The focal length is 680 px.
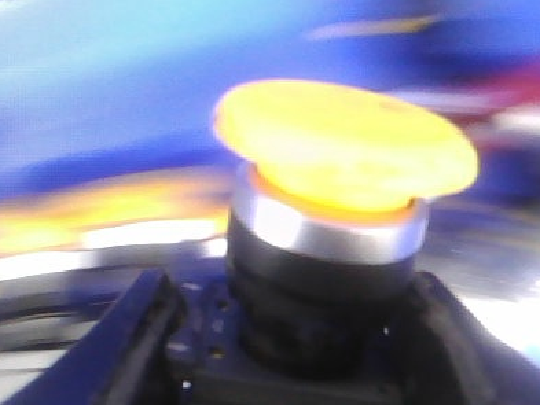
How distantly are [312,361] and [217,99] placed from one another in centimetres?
11.9

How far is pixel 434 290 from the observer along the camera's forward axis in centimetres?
11.1

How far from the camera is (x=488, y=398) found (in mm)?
81

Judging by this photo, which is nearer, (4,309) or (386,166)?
(386,166)

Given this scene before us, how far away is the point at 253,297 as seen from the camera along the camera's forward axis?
10.6 cm

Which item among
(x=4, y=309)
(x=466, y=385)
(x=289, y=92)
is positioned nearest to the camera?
(x=466, y=385)

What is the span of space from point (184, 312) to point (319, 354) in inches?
1.01

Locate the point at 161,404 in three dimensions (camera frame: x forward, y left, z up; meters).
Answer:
(0.103, 0.016, -0.030)

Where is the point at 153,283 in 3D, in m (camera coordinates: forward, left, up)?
(0.116, 0.020, -0.014)

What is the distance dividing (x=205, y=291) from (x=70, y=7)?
4.72 inches

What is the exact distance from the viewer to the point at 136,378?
90 millimetres

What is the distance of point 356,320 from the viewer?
4.08 inches

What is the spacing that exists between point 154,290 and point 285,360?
0.024m

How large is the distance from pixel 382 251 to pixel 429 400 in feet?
0.072

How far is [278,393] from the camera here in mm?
106

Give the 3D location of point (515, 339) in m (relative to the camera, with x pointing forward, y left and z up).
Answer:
(0.210, -0.076, -0.042)

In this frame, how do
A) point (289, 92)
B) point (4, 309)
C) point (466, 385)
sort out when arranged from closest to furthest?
point (466, 385), point (289, 92), point (4, 309)

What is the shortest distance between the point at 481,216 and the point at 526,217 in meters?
0.014

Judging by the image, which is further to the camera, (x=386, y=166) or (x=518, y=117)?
(x=518, y=117)

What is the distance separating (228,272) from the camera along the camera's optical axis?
113mm

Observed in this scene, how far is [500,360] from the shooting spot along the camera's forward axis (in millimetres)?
88

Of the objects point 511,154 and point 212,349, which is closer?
point 212,349

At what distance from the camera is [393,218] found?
0.326 feet
